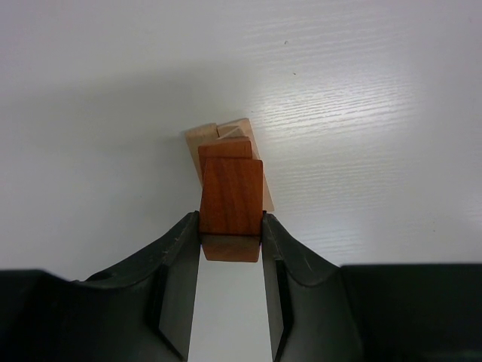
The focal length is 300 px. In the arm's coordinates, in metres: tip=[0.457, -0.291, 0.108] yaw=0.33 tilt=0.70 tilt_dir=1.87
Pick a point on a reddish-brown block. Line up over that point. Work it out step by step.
Reddish-brown block: at (231, 194)
Spot straight below the gripper: (230, 218)
Gap right in the image: about 0.001 m
Gap up in the image: about 0.012 m
Image right, in the arm's axes = (cos(yaw), sin(yaw)) = (cos(0.33), sin(0.33)) = (0.946, 0.324)
Image up, in the arm's axes = (-sin(yaw), cos(yaw)) = (-0.324, 0.946)
Move = gap right * image right + gap up * image up = 0.001 * (0.946, 0.324) + 0.012 * (-0.324, 0.946) = (-0.003, 0.012) m
New position = tip + move = (0.457, -0.291) + (-0.003, 0.012) = (0.454, -0.279) m
Distance to move = sqrt((-0.003)^2 + 0.012^2) = 0.012 m
Already lined up (within 0.02 m)? 0.012 < 0.02, so yes
